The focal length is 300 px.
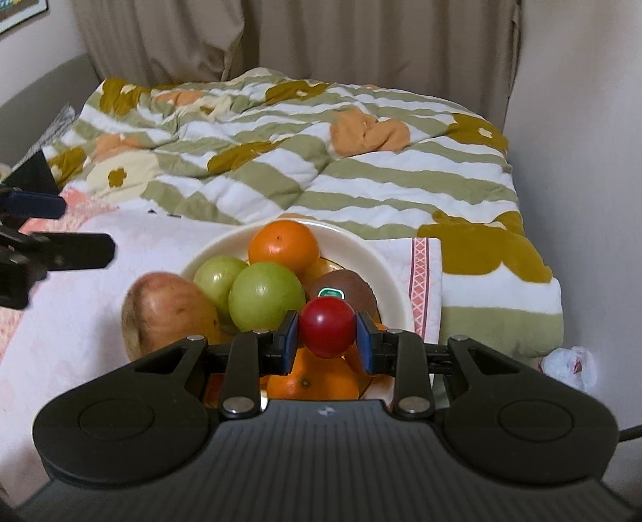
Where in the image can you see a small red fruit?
(326,325)

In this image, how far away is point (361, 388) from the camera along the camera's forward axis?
0.590ft

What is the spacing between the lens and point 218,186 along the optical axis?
594 millimetres

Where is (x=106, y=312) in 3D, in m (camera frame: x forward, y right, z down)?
(0.249, -0.230, 0.068)

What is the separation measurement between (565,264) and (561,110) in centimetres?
42.1

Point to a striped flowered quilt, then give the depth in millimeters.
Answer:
[305, 160], 674 millimeters

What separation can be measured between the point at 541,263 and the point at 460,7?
107.6 centimetres

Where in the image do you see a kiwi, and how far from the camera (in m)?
[349,287], 0.212 m

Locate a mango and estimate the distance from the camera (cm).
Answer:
(166, 310), 14.7 cm

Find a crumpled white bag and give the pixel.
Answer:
[570,366]

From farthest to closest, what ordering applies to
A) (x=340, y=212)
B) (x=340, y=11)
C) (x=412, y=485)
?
(x=340, y=11) > (x=340, y=212) > (x=412, y=485)

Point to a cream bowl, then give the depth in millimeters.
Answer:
(382, 284), 238 millimeters

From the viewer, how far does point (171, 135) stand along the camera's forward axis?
2.805 ft

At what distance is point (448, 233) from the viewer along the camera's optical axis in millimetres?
447

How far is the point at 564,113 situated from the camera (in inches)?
21.85

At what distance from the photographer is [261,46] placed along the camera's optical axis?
110.3 cm

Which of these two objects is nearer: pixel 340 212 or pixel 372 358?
pixel 372 358

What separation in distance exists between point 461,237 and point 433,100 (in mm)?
799

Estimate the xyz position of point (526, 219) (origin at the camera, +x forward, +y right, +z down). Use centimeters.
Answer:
(81.3, 65.4, -8.9)

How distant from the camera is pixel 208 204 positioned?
570 mm

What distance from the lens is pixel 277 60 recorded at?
1.160 meters
